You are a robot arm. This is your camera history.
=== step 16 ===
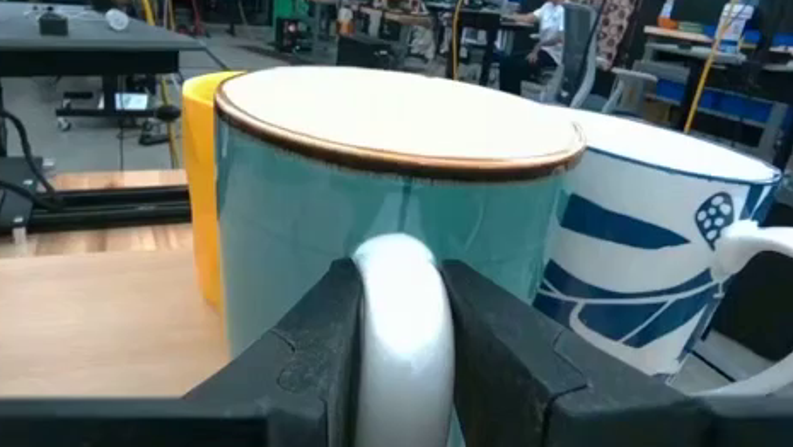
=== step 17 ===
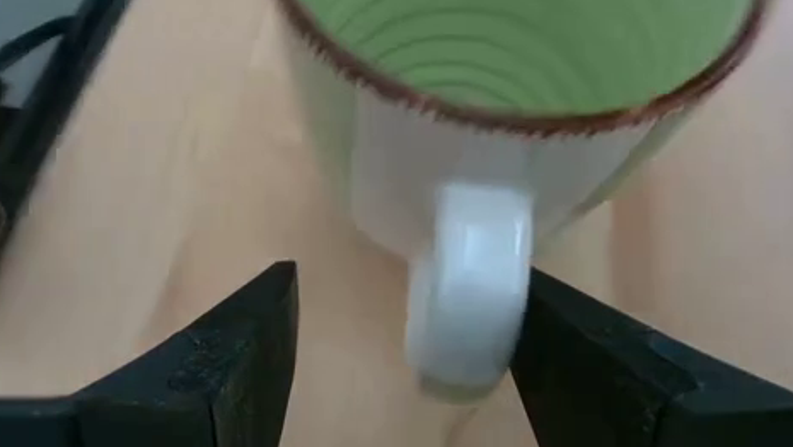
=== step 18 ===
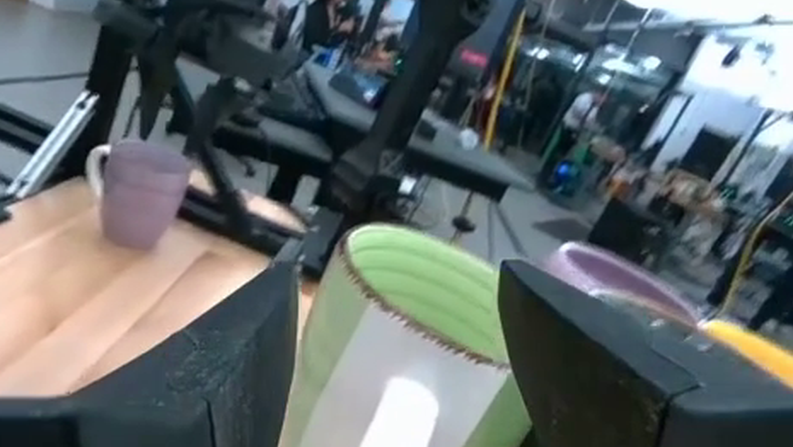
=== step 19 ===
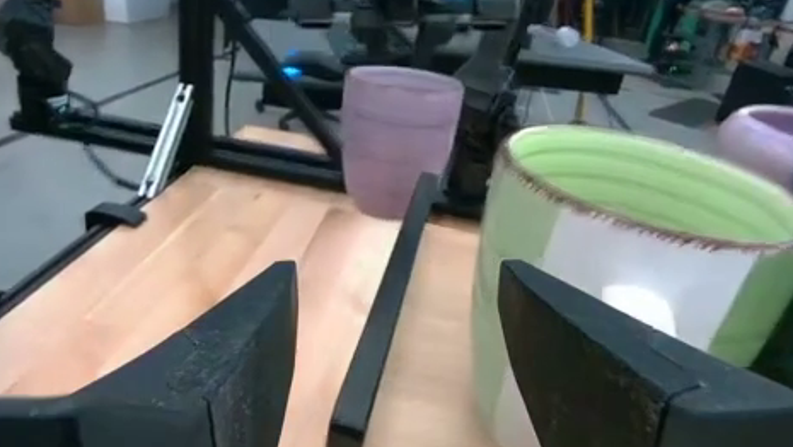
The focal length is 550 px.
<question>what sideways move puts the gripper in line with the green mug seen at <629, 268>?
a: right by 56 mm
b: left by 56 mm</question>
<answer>a</answer>
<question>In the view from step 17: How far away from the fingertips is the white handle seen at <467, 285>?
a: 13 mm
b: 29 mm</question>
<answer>b</answer>
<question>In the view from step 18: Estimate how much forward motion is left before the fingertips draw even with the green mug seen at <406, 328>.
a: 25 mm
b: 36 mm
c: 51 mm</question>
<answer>b</answer>
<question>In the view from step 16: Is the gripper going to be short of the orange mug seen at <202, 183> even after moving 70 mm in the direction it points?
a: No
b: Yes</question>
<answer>b</answer>
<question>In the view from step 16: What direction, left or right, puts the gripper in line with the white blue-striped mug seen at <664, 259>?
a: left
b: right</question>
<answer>b</answer>
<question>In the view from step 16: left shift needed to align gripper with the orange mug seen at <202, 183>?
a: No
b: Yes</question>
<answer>b</answer>
